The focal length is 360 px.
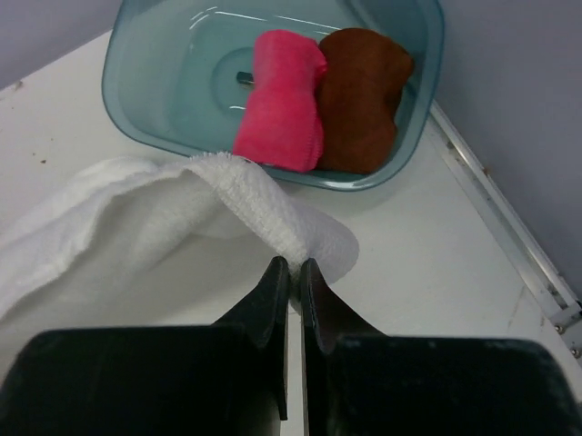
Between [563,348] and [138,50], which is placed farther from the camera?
[138,50]

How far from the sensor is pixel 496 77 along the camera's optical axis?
370 mm

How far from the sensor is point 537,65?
318 mm

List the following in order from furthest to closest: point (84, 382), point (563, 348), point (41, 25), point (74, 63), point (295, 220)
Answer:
1. point (74, 63)
2. point (41, 25)
3. point (563, 348)
4. point (295, 220)
5. point (84, 382)

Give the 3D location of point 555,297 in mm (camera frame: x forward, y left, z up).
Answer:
(412, -299, -86)

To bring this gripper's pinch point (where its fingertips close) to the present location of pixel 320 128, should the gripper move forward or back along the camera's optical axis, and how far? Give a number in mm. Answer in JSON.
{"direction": "forward", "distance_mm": 227}

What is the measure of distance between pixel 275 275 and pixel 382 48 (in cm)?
35.1

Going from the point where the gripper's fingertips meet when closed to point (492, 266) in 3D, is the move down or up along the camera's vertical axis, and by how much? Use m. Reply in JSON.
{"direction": "down", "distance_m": 0.032}

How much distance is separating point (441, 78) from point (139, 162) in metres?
0.399

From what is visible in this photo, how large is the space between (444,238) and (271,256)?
20.6 centimetres

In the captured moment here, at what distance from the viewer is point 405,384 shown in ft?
0.101

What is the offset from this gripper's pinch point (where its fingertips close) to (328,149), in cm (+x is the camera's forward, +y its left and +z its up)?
(23.3, -3.4, 9.7)

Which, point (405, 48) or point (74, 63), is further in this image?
point (74, 63)

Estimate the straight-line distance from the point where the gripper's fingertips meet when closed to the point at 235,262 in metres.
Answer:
0.298

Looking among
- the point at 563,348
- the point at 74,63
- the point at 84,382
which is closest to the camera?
the point at 84,382

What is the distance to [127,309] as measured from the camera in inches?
17.25

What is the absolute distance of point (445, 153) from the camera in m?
0.449

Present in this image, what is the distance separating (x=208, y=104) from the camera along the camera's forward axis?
475 millimetres

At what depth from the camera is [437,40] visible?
0.369 m

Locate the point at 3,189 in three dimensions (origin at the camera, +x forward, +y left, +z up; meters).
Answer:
(0.484, 0.404, 0.047)

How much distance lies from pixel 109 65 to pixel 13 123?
22.1 cm

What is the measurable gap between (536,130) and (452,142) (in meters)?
0.109

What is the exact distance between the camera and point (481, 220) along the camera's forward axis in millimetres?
420

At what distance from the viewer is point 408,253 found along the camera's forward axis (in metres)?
0.420

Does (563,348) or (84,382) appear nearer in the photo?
(84,382)

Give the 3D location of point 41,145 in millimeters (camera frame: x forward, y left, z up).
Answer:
(491, 357, 108)

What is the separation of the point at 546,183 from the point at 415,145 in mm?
155
